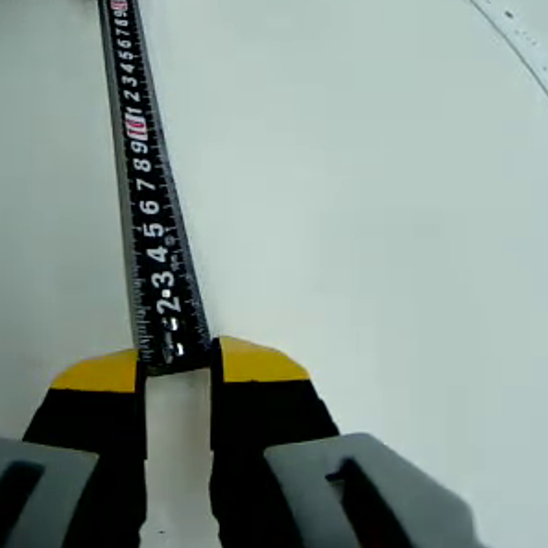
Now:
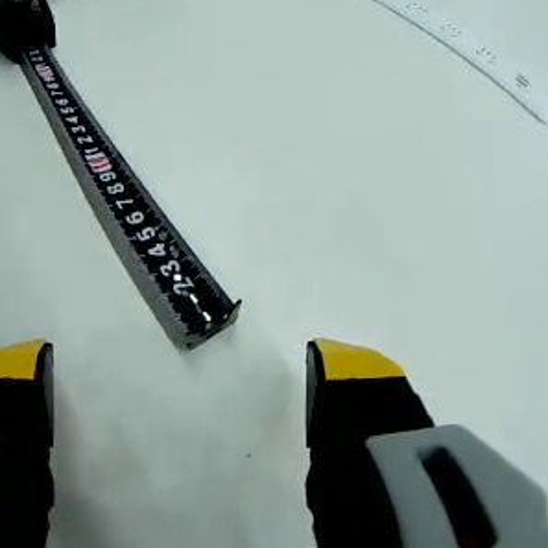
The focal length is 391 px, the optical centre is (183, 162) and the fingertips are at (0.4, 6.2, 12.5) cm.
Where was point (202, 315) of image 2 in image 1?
[172, 347]
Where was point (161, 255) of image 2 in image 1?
[159, 261]
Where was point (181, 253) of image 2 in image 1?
[181, 268]
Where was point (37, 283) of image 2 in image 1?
[29, 249]
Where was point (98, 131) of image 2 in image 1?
[149, 93]
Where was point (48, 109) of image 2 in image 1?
[108, 52]
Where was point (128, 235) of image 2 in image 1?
[134, 223]
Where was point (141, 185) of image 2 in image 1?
[170, 174]
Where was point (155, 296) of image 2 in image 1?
[136, 305]
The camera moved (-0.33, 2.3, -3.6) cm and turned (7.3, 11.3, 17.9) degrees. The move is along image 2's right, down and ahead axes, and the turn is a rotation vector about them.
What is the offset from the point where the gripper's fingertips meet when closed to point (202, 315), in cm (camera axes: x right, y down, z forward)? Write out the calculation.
In image 1: (172, 347)
Lens distortion: too large to triangulate
Depth ≈ 13.9 cm
Right of the camera ≈ 0.7 cm
Down from the camera ≈ 5.7 cm
From the fingertips = (right, down, depth) - fingertips = (0.7, 5.7, 13.9) - (0.4, 6.2, 12.5) = (0.3, -0.5, 1.4) cm
Would closing now pinch that exact spot? maybe
